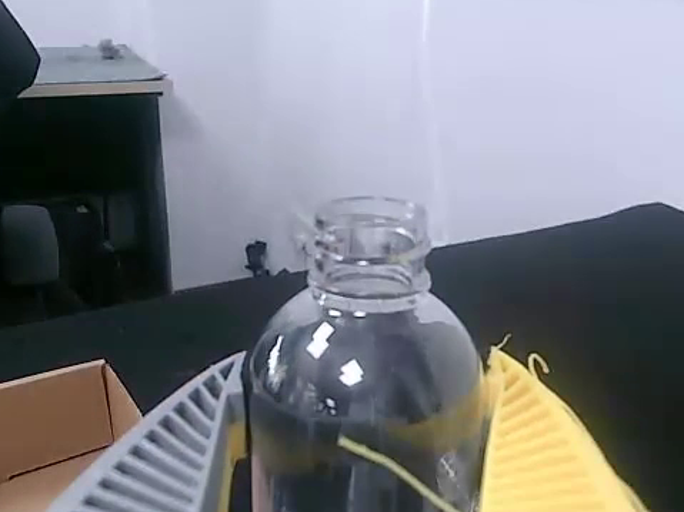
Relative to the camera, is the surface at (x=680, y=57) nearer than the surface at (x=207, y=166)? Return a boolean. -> true
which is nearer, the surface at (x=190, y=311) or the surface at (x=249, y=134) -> the surface at (x=190, y=311)
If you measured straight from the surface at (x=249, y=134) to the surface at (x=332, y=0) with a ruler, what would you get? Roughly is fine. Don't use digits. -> forty-one centimetres
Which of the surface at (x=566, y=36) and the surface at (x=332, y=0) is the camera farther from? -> the surface at (x=332, y=0)
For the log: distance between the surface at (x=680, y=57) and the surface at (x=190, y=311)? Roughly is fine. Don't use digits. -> fifty-four centimetres
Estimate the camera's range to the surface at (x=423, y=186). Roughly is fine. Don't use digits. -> one hundred one centimetres
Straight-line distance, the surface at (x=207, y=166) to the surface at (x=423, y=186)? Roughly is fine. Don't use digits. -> sixty-three centimetres
